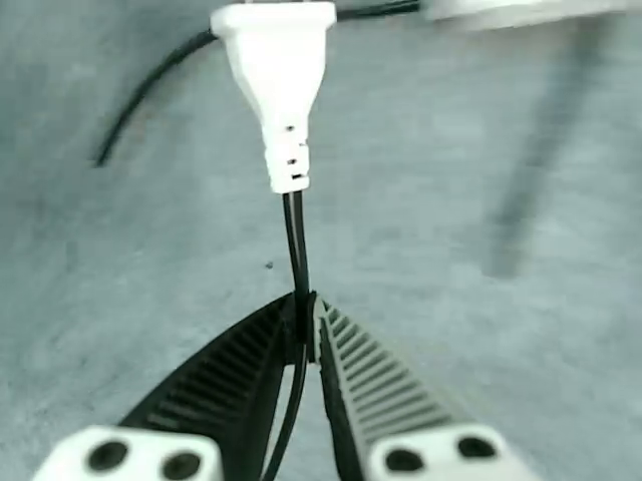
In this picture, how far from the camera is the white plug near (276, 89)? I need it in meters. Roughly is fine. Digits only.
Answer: 0.10
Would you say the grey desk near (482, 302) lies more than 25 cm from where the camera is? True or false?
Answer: False.
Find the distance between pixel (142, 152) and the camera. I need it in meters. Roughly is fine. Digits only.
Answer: 0.16
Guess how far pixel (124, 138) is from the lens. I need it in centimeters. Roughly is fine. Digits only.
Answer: 16
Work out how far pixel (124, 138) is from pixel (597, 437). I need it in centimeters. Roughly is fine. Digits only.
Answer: 24
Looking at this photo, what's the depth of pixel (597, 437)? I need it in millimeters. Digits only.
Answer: 208
